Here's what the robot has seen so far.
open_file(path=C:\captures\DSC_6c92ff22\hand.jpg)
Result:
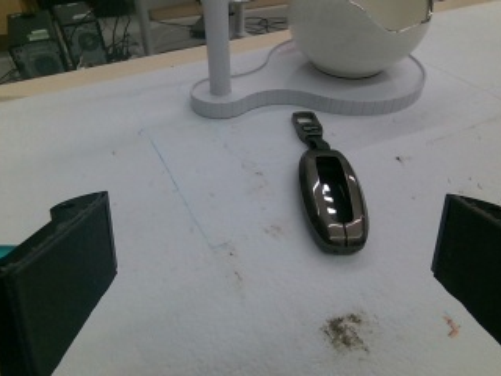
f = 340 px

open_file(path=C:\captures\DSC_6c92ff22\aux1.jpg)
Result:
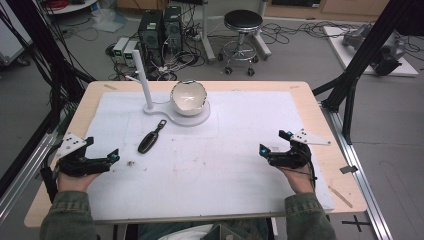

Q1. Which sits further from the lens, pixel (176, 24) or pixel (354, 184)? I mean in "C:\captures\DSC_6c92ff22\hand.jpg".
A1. Pixel (176, 24)

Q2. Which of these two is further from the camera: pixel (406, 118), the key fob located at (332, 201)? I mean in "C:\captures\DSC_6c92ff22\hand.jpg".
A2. Pixel (406, 118)

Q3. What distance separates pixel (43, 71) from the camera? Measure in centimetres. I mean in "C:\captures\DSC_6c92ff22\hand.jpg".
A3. 127.0 cm

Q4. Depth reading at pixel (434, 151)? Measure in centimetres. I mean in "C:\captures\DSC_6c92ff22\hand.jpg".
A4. 28.6 cm

